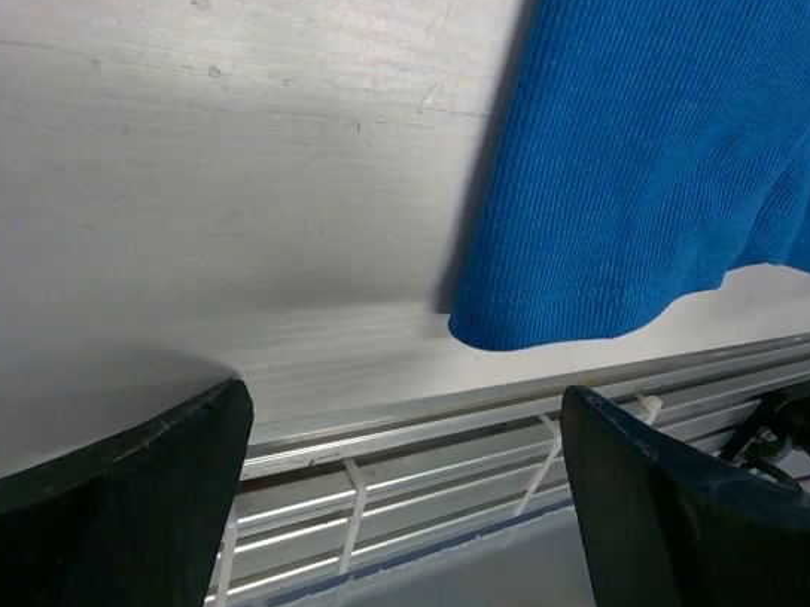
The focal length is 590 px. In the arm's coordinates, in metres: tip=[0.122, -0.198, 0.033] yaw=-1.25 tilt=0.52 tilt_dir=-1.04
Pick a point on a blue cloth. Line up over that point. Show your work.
Blue cloth: at (700, 118)
Spot straight below the gripper: (368, 347)
Gap right in the picture ~ 0.082 m
Gap up in the picture ~ 0.055 m
Picture right, in the arm's axes = (cos(yaw), sin(yaw)) = (cos(-1.25), sin(-1.25)) = (0.315, -0.949)
Picture up, in the arm's axes = (-sin(yaw), cos(yaw)) = (0.949, 0.315)
Move = gap right * picture right + gap up * picture up = 0.082 * (0.315, -0.949) + 0.055 * (0.949, 0.315) = (0.078, -0.060) m
New position = tip + move = (0.122, -0.198) + (0.078, -0.060) = (0.200, -0.258) m
Distance to move = sqrt(0.078**2 + (-0.060)**2) = 0.098 m
Already lined up (within 0.02 m)? 0.098 >= 0.02, so no
